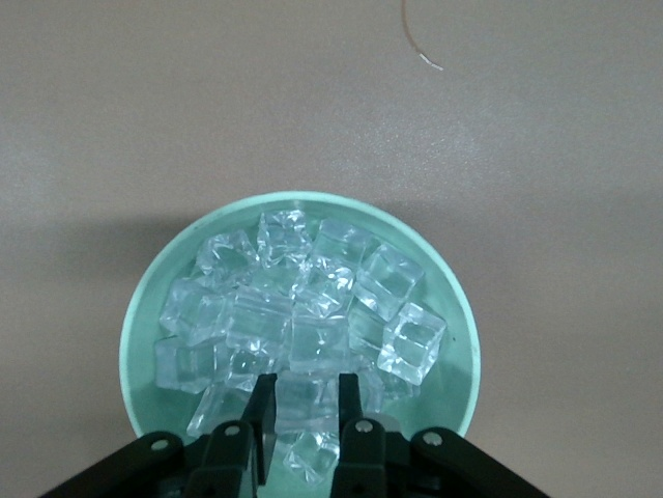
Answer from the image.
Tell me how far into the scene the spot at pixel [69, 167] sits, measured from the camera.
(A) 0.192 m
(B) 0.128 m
(A)
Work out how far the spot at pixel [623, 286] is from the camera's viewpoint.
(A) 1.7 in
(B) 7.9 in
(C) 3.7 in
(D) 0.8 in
(B)
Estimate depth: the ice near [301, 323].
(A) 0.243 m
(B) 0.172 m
(B)
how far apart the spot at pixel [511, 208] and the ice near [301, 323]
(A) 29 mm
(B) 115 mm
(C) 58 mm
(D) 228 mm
(B)
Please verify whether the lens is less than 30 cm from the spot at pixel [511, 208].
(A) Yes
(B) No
(A)
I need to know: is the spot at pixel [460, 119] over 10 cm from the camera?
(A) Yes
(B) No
(A)
